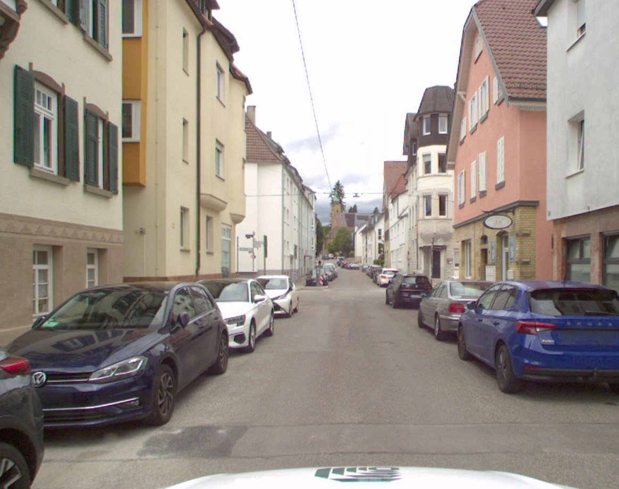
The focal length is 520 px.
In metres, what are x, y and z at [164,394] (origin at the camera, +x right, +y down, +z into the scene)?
(-1.49, 1.53, 5.40)

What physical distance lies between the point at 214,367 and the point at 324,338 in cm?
447

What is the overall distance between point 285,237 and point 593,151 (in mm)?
33228

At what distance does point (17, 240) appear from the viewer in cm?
928

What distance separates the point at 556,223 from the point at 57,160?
12.2m

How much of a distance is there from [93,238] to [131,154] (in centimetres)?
492

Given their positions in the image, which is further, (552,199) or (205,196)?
(205,196)

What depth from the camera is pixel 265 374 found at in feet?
25.8

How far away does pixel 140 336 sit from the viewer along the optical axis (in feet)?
18.2

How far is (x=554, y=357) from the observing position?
5.80 meters

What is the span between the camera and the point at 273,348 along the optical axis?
10.3 metres

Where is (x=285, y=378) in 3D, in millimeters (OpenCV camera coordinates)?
(-331, 1936, 7479)

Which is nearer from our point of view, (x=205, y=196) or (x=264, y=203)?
(x=205, y=196)

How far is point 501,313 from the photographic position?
688 centimetres

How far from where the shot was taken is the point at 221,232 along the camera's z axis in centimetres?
2294

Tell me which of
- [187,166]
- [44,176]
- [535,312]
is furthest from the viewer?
[187,166]

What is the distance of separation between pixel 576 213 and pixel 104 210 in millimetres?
11322

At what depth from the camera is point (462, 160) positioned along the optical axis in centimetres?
2605

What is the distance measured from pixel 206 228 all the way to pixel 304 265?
44.4 m

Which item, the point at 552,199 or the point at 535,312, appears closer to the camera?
the point at 535,312

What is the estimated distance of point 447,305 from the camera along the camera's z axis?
11.0 m

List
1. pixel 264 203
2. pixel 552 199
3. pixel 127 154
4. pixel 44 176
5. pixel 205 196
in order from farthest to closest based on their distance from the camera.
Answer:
pixel 264 203
pixel 205 196
pixel 127 154
pixel 552 199
pixel 44 176

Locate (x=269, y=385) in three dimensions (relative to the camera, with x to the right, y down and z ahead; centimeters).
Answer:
(-53, 189, 696)
